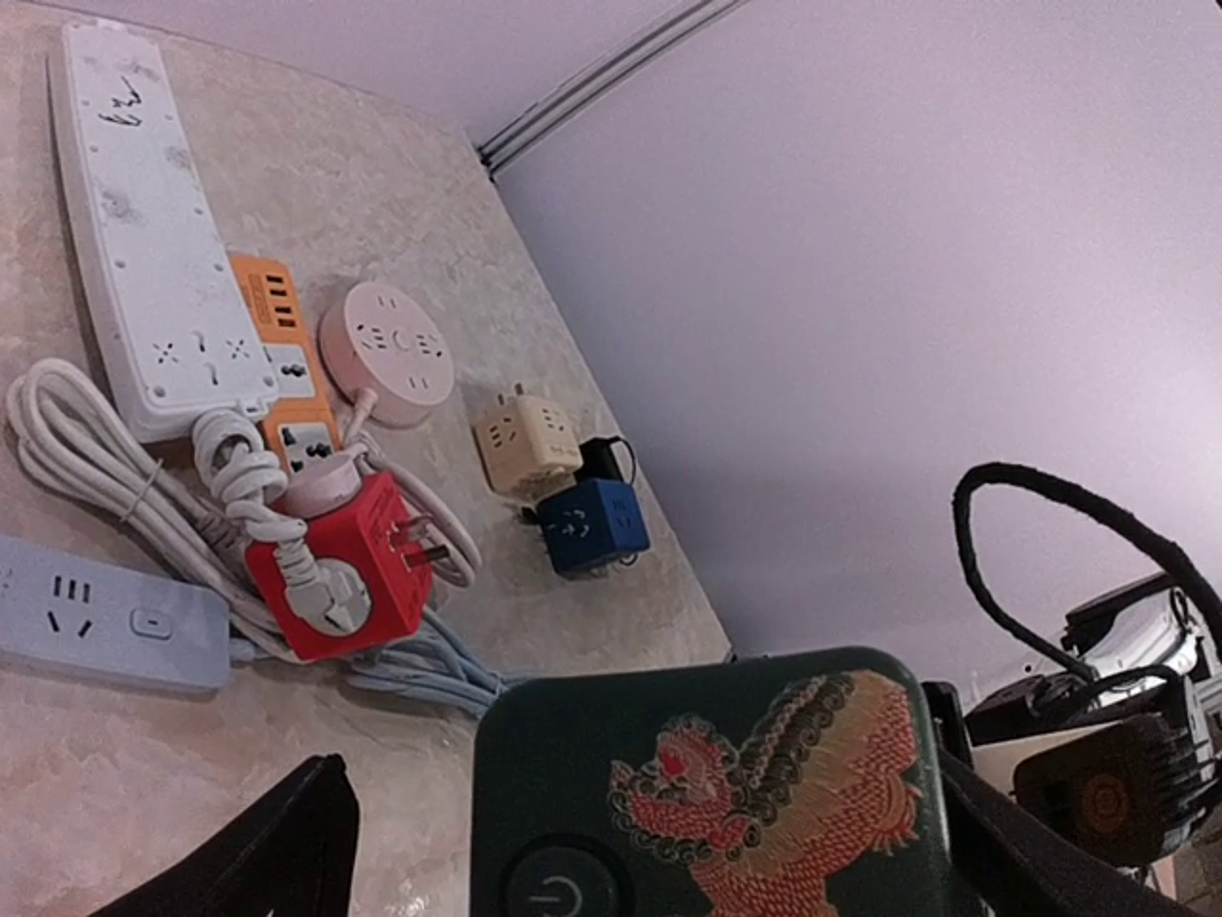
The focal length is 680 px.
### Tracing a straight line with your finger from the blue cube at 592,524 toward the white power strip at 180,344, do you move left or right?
left

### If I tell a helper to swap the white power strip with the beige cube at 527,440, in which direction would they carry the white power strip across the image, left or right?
right

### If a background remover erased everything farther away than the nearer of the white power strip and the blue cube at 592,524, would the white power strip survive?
yes

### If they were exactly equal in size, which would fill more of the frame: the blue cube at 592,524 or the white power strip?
the white power strip

